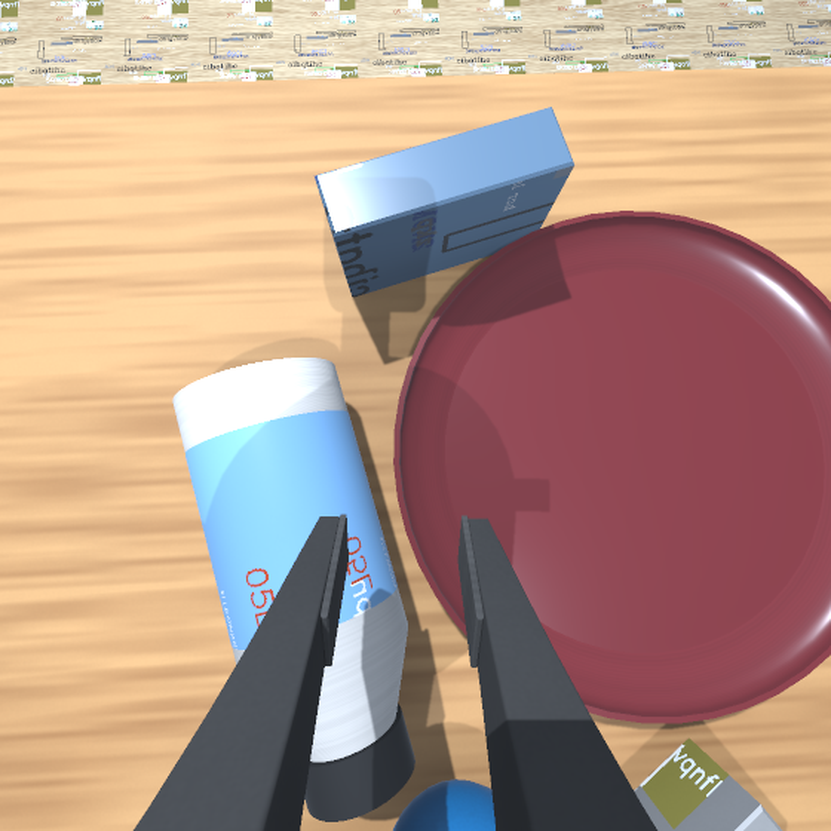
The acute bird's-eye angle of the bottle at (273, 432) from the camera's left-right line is 73 degrees.
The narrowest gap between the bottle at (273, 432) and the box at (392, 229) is 0.029 m.
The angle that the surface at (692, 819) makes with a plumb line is 0 degrees.
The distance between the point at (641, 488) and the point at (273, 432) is 0.120 m.
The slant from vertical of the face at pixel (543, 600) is 90 degrees.
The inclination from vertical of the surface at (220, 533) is 53 degrees.
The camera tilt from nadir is 7 degrees.
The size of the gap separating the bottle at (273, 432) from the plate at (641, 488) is 0.008 m.
